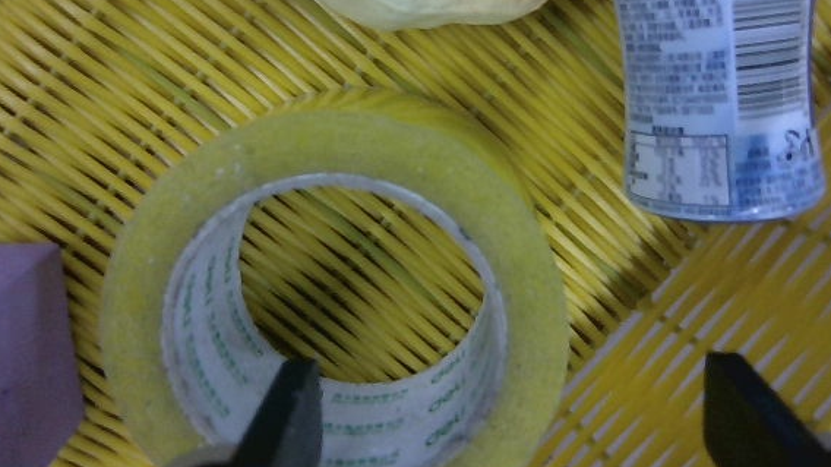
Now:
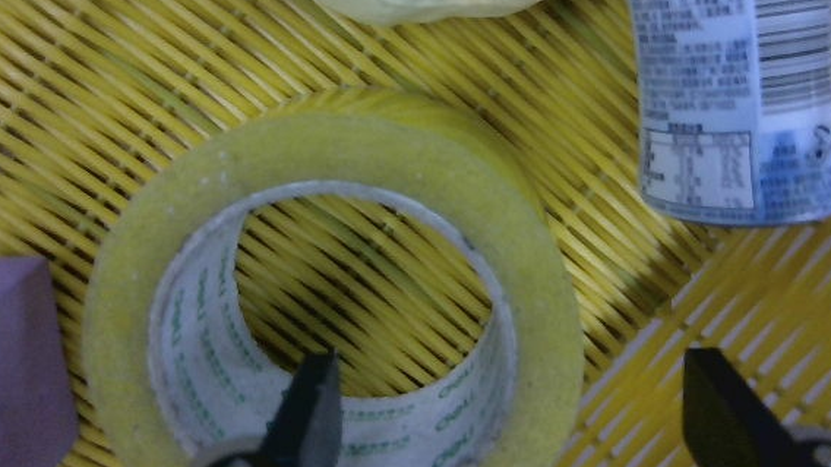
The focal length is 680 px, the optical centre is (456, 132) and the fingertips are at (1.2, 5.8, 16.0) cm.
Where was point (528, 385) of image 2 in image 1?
[517, 367]
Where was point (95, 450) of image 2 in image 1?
[99, 430]
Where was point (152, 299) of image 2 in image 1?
[167, 281]
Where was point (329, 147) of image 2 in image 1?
[337, 141]
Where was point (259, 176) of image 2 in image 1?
[271, 168]
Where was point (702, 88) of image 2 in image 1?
[684, 94]
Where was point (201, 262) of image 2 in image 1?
[211, 249]
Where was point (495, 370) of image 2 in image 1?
[486, 354]
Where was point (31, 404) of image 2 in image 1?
[41, 384]
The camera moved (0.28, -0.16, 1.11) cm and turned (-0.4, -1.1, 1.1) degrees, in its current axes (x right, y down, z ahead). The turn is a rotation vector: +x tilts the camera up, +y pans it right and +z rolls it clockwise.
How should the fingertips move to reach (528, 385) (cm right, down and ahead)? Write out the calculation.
Same point in image 1: (517, 367)
Lens distortion: small
Without the rotation = (517, 367) rotated by (0.4, 1.1, -1.1) degrees = (534, 361)
Disparity in y = 361 - 385 = -24 px
Pixels from centre = 361 - 132 = 229 px
Depth = (focal length * move down - pixels from centre * move ahead) / disparity = (680 * (-0.16) - 229 * 1.11) / (-24) = (-108.8 - 254.19) / (-24) = -362.99 / (-24) = 15.1 cm
Right of the camera = (x - centre x) * depth / focal length = (528 - 456) * 15.1 / 680 = 1.6 cm
Down from the camera = (y - centre y) * depth / focal length = (385 - 132) * 15.1 / 680 = 5.6 cm
From the fingertips = (right, down, depth) - fingertips = (1.6, 5.6, 15.1) - (1.2, 5.8, 16.0) = (0.4, -0.2, -0.9) cm
Between the fingers? yes
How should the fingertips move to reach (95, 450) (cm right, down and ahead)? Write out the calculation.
Same point in image 1: (99, 430)
Lens distortion: small
Without the rotation = (99, 430) rotated by (0.4, 1.1, -1.1) degrees = (122, 428)
Disparity in x = 122 - 95 = 27 px
Pixels from centre = 122 - 456 = -334 px
Depth = (focal length * move right - pixels from centre * move ahead) / disparity = (680 * 0.28 - (-334) * 1.11) / 27 = (190.4 - (-370.74)) / 27 = 561.14 / 27 = 20.8 cm
Right of the camera = (x - centre x) * depth / focal length = (95 - 456) * 20.8 / 680 = -11.0 cm
Down from the camera = (y - centre y) * depth / focal length = (450 - 132) * 20.8 / 680 = 9.7 cm
From the fingertips = (right, down, depth) - fingertips = (-11.0, 9.7, 20.8) - (1.2, 5.8, 16.0) = (-12.2, 3.9, 4.8) cm
Between the fingers? no
